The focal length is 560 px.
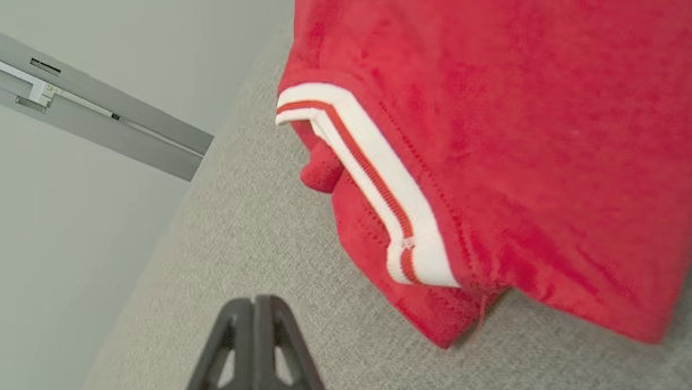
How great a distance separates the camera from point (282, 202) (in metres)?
0.258

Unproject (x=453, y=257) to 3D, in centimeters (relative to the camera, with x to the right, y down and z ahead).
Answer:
(2.4, 1.4, 13.5)

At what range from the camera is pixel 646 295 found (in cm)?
12.4

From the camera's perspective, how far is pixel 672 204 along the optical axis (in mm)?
123

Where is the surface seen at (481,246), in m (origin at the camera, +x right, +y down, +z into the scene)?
(0.030, 0.012, 0.134)

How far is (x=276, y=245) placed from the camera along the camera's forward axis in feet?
0.822

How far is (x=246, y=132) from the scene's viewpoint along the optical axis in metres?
0.318

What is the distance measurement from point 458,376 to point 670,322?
0.170ft

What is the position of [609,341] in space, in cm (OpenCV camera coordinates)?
(5.9, 3.3, 13.7)

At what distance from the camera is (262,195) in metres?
0.275

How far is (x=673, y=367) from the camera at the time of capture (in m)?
0.128

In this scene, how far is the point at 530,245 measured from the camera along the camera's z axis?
5.18 inches

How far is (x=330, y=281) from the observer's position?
0.693ft
